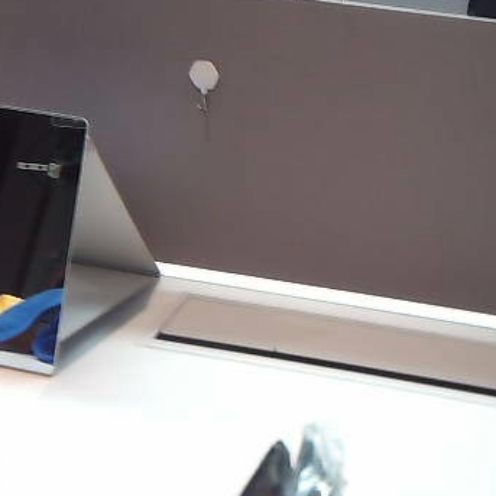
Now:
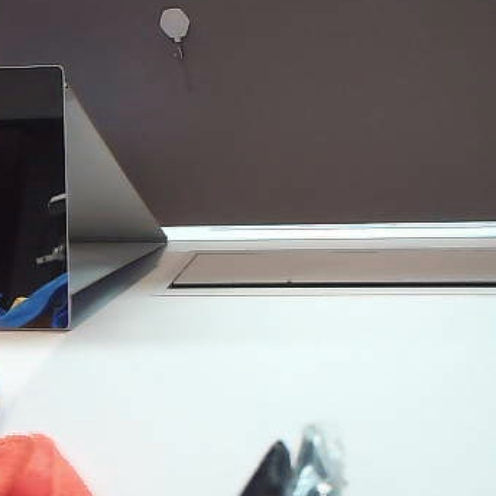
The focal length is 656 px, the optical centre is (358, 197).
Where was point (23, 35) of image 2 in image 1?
[53, 58]
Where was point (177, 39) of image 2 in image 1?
[203, 91]
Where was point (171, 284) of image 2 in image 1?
[159, 332]
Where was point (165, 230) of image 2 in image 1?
[159, 265]
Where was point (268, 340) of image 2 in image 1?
[246, 422]
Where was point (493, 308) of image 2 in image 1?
[468, 420]
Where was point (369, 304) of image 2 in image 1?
[349, 393]
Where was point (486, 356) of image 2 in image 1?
[454, 480]
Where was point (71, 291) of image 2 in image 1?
[62, 336]
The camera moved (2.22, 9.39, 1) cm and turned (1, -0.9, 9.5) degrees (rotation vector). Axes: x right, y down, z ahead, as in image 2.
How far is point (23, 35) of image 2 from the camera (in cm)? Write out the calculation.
In image 1: (53, 58)
Lens distortion: small
Without the rotation = (53, 58) rotated by (-1, 0.9, -9.5) degrees = (49, 122)
Shift in y = 122 - 35 = 87 px
Pixels from centre = 122 - 197 = -75 px
Depth = (focal length × move down - pixels from centre × move ahead) / shift = (656 × 9.39 - (-75) × 1) / 87 = (6159.84 - (-75)) / 87 = 6234.84 / 87 = 71.7 cm
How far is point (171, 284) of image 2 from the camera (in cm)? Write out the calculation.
In image 1: (159, 332)
Lens distortion: small
Without the rotation = (159, 332) rotated by (-1, 0.9, -9.5) degrees = (195, 374)
Shift in y = 374 - 284 = 90 px
Pixels from centre = 374 - 197 = 177 px
Depth = (focal length × move down - pixels from centre × move ahead) / shift = (656 × 9.39 - 177 × 1) / 90 = (6159.84 - 177) / 90 = 5982.84 / 90 = 66.5 cm
